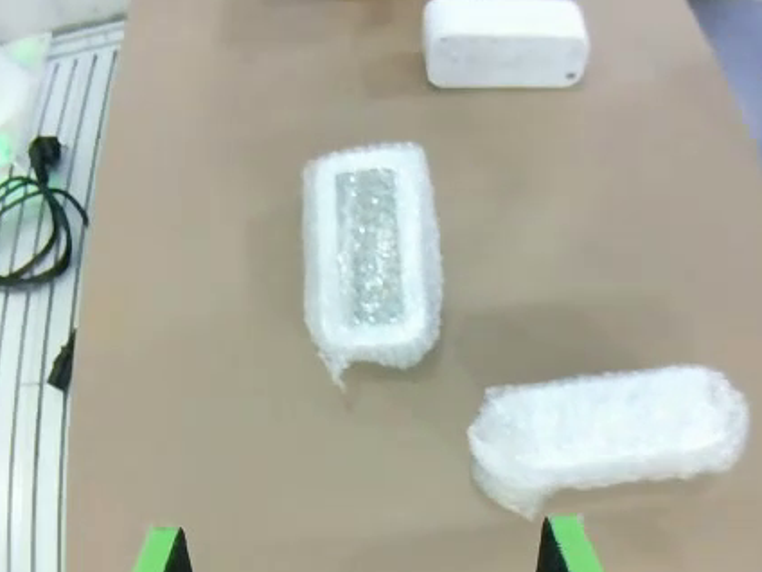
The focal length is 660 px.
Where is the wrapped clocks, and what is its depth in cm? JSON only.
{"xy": [372, 256], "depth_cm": 42.2}
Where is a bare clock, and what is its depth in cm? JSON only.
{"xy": [505, 44], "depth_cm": 48.1}
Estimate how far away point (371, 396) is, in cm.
45.5
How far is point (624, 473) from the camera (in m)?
0.368
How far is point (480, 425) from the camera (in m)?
0.362
